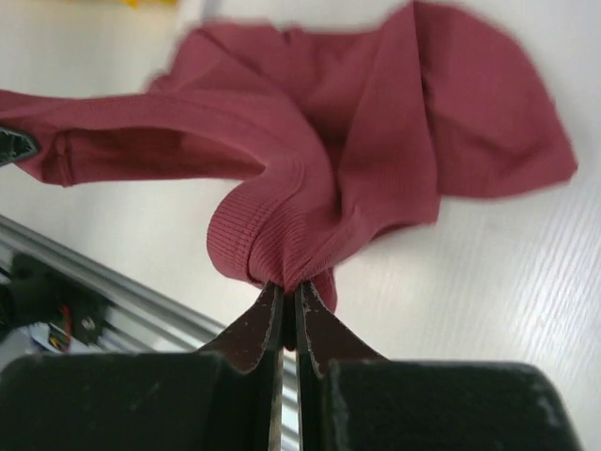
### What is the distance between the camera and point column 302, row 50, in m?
0.309 m

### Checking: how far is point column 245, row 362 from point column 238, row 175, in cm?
23.1 cm

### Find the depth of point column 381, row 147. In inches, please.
10.6 in

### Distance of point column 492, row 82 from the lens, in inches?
10.1 in

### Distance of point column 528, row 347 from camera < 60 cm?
Yep

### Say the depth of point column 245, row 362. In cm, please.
6.5 cm

